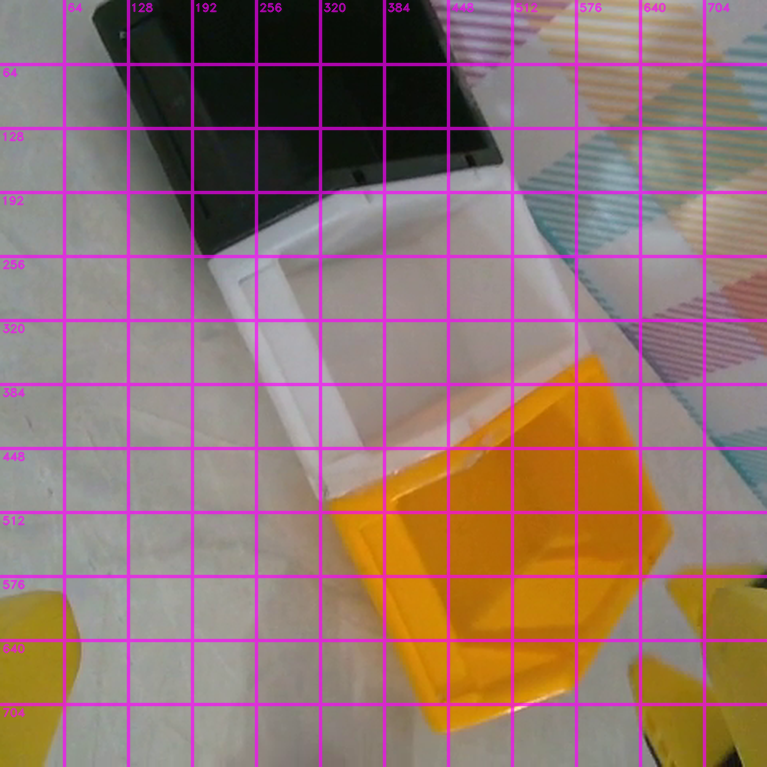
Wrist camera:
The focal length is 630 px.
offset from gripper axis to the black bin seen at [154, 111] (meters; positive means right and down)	(-0.103, -0.061)
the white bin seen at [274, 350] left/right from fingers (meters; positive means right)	-0.049
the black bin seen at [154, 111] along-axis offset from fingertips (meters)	0.236
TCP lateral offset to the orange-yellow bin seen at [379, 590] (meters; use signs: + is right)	-0.002
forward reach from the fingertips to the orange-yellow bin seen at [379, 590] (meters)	0.146
